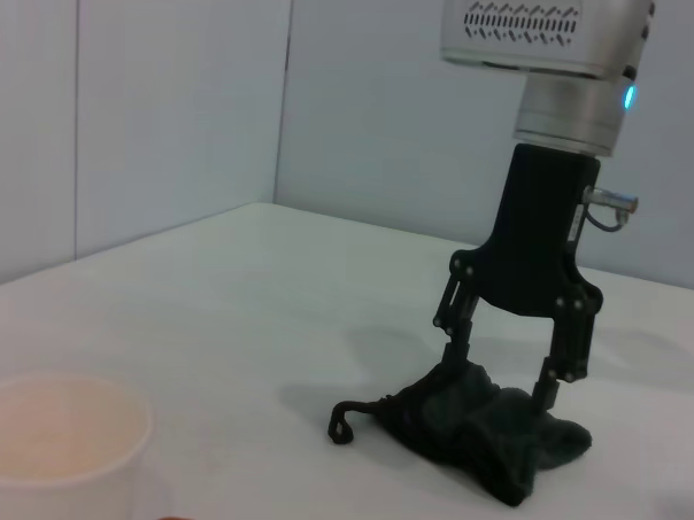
Question: What's the range from the camera to the cloth at (484, 429)?
Answer: I'd say 39.4 centimeters.

Question: Going by depth from the camera, is the surface at (200, 482) the nearer one relative to the surface at (279, 242)? Yes or no?
Answer: yes

Question: So how far away from us is the surface at (645, 442) in this picture?
Answer: Depth: 46.4 centimeters.

